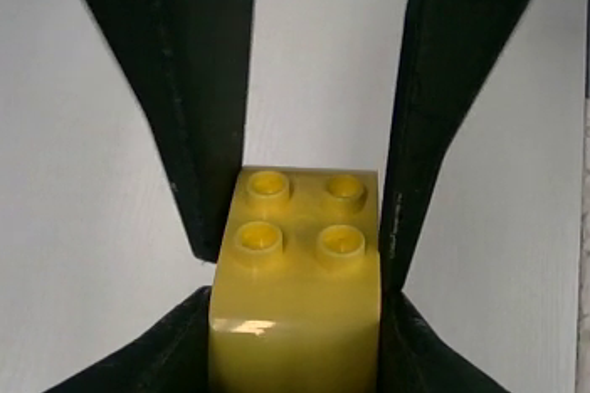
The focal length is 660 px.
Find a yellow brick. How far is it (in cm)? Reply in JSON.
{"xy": [295, 298], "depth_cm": 11.9}
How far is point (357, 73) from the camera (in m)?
0.420
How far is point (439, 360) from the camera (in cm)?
10.1
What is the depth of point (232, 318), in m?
0.117
